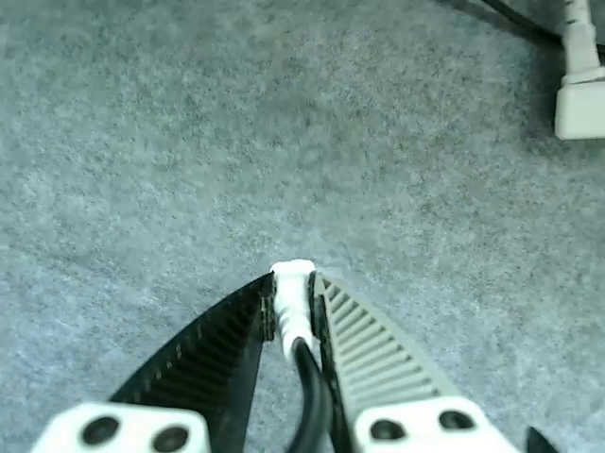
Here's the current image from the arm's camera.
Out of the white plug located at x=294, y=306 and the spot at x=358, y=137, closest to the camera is the white plug located at x=294, y=306.
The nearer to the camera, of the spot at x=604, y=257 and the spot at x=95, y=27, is the spot at x=95, y=27.
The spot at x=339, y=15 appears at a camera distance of 17cm.
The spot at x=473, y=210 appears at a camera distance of 19cm.
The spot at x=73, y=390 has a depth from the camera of 19cm.
